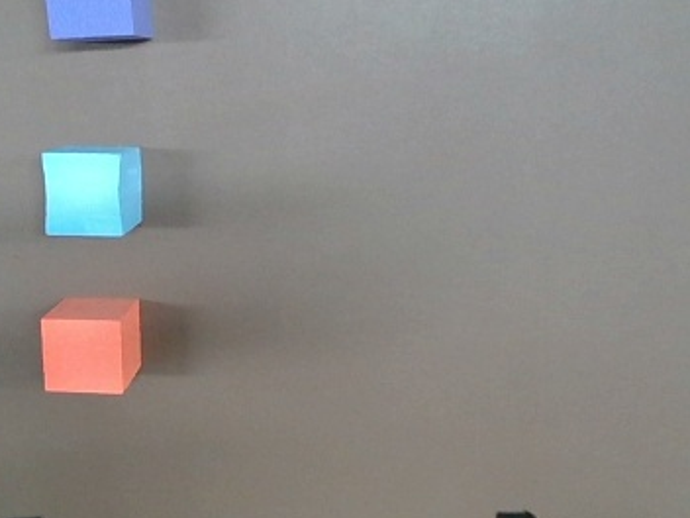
**To centre the orange block at pixel x=93, y=350 by extending the frame, which side should I extend, right or left?**
left

**If the gripper is at the image centre, which way, right or left, must it move in the image to reach the orange block at pixel x=93, y=350?**
left

